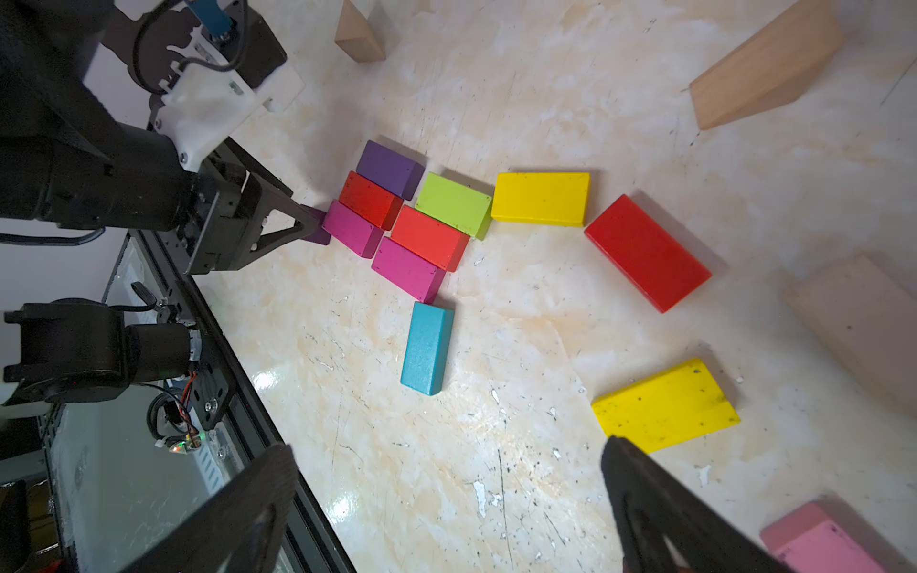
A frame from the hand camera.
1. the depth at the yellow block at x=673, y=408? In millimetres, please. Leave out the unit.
169
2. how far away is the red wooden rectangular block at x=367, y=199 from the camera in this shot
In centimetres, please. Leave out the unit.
28.5
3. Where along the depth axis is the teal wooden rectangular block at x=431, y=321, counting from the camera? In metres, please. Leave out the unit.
0.242
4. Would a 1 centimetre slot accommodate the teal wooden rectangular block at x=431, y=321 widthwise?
no
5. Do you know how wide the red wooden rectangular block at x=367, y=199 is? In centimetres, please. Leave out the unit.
3.0
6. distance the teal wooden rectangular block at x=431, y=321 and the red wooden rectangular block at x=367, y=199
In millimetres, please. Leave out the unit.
118
